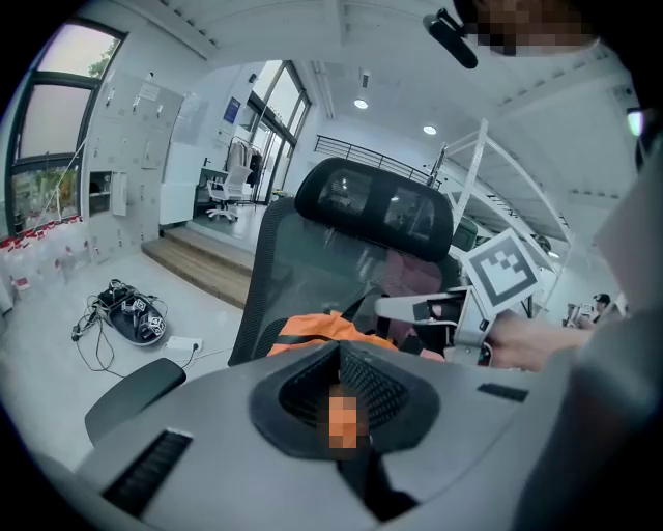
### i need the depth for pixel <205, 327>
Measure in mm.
about 922 mm

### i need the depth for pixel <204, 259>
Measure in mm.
about 1438 mm

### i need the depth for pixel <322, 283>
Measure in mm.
about 371 mm

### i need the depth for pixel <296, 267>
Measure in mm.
about 373 mm

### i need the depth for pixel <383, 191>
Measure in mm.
about 325 mm

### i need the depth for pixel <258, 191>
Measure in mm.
about 4359 mm

